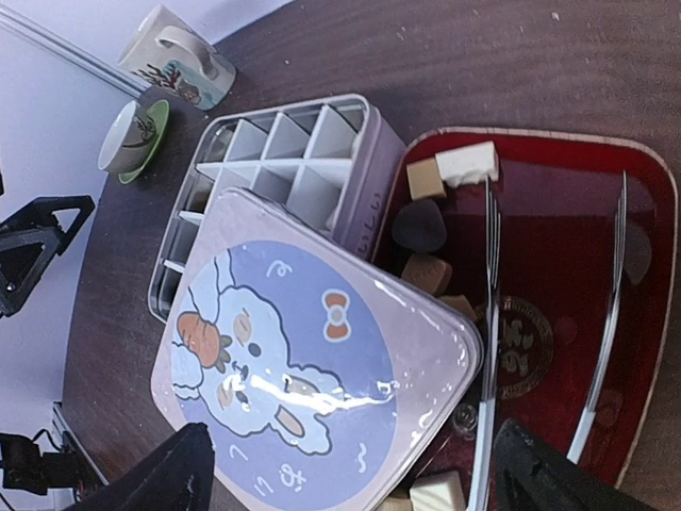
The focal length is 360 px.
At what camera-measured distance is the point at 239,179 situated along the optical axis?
27.9cm

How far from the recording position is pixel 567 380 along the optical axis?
0.507 feet

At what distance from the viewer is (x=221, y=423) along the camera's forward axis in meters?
0.20

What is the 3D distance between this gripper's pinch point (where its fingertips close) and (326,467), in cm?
9.2

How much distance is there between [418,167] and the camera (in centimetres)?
21.4

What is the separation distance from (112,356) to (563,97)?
57.5 cm

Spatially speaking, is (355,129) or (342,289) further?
(355,129)

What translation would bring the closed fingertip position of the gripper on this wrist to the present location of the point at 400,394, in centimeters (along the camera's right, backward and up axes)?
(2.3, -5.9, -0.8)

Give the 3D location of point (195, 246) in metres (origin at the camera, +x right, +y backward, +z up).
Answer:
(-0.098, -0.221, 0.004)

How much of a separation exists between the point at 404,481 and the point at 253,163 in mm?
233

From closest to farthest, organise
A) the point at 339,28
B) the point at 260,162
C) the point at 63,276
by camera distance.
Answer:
the point at 260,162 < the point at 339,28 < the point at 63,276

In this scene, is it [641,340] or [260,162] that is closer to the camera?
[641,340]

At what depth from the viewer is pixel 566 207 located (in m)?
0.18

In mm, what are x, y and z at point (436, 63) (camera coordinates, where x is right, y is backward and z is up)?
(72, -254, 151)

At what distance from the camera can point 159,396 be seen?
229 millimetres

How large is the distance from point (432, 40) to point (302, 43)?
0.17 metres

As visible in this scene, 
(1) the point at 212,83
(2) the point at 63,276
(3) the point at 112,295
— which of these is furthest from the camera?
(2) the point at 63,276

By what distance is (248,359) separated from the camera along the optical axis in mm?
189

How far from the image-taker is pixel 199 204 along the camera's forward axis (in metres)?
0.31

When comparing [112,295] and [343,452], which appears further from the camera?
[112,295]

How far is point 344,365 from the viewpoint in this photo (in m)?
0.16

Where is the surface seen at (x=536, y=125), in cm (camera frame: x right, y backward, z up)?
(12.2, -19.9, 8.2)

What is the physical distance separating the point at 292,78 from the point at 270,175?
0.16 m

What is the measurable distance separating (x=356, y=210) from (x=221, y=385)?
131 millimetres

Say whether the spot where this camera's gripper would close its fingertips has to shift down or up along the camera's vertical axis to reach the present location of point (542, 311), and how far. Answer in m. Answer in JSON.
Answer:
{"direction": "up", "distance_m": 0.024}

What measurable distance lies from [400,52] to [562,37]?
0.14 m

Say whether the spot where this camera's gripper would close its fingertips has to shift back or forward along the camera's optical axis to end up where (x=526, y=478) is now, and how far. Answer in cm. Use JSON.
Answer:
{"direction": "back", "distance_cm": 2.2}
